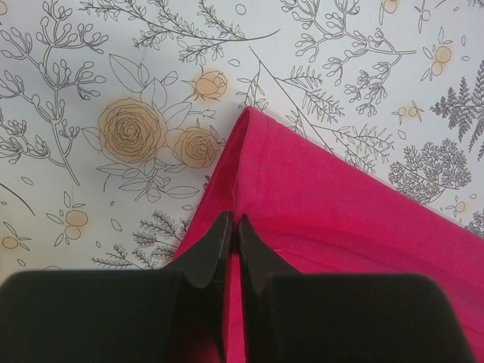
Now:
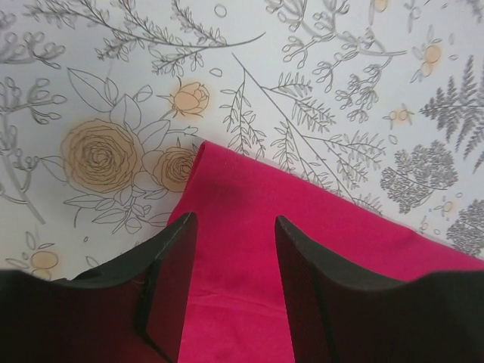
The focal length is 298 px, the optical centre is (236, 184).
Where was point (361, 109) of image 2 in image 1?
[370, 103]
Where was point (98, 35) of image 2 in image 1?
[136, 27]
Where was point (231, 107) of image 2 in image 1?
[246, 94]
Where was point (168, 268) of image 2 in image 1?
on the gripper
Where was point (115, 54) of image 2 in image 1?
[148, 43]
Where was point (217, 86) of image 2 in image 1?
[234, 75]
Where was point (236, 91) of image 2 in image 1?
[251, 80]
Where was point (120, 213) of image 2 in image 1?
[143, 182]
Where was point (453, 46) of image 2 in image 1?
[465, 48]
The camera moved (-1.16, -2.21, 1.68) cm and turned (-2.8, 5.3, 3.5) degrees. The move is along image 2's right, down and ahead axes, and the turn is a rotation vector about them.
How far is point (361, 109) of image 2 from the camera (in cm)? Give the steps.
Same point in image 1: (370, 103)
Lens distortion: small
Without the rotation = (370, 103) rotated by (2.8, -5.3, -3.5) degrees = (334, 83)
Shift in x = 334 - 361 = -27 px
Pixels from centre = 334 - 236 = 98 px
Depth = (focal length × move right - pixels from centre × move ahead) / shift = (298 × (-1.16) - 98 × 1.68) / (-27) = (-345.68 - 164.64) / (-27) = -510.32 / (-27) = 18.9 cm
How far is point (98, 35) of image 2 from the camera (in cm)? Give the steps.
Same point in image 1: (136, 27)
Lens distortion: small
Without the rotation = (136, 27) rotated by (2.8, -5.3, -3.5) degrees = (90, 9)
Shift in y = 9 - 35 = -26 px
Pixels from centre = 9 - 184 = -175 px
Depth = (focal length × move down - pixels from centre × move ahead) / shift = (298 × (-2.21) - (-175) × 1.68) / (-26) = (-658.58 - (-294)) / (-26) = -364.58 / (-26) = 14.0 cm
